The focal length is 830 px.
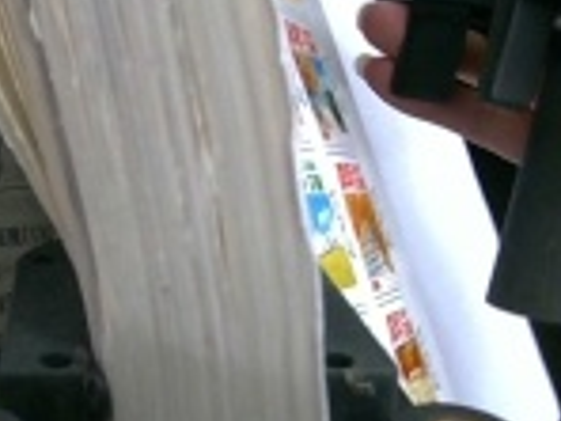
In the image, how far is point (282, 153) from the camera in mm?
78

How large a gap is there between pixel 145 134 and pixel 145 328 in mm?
19

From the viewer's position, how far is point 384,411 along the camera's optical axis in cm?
8.0

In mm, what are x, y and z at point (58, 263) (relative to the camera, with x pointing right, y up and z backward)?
(-28, -7, -101)

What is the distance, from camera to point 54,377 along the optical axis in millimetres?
75

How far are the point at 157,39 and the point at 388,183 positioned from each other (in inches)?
10.80

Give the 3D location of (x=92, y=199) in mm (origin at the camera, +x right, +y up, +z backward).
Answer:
(-18, 1, -79)

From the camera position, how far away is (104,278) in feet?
0.260

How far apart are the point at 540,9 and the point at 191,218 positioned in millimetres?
158

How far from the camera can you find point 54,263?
0.333 ft

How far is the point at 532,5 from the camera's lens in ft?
0.696

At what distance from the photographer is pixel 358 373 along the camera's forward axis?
0.267 feet

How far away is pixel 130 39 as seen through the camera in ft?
0.254

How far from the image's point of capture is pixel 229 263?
3.07 inches

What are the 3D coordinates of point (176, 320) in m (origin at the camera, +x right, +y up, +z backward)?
(-0.010, -0.011, -0.078)

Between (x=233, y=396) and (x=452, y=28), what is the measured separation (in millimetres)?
201

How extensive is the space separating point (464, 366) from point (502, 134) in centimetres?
11.9

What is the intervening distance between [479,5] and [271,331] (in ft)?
0.631
